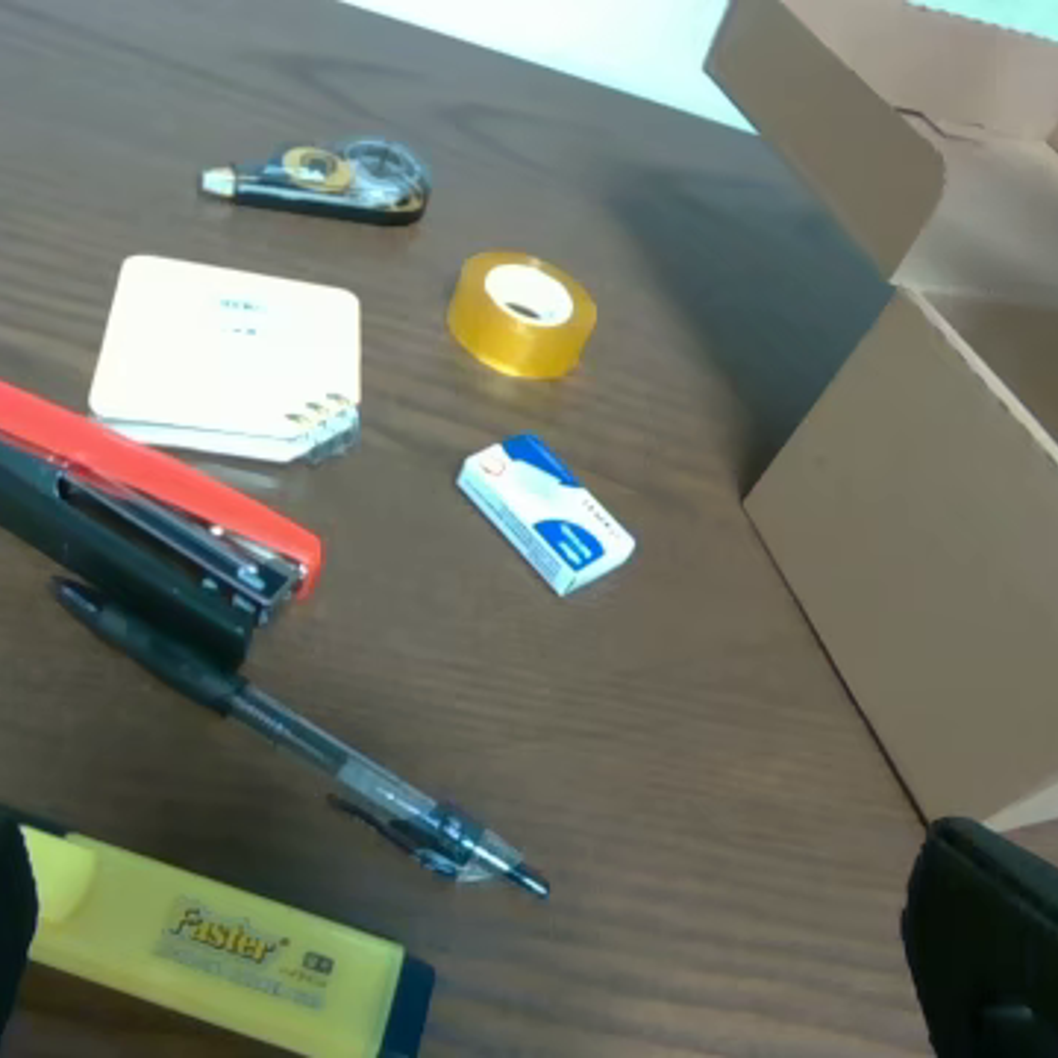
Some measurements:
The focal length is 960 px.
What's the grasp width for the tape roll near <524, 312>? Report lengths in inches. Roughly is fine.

2

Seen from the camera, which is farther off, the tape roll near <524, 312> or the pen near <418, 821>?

tape roll

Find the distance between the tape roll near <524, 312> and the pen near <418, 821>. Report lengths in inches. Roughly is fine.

8

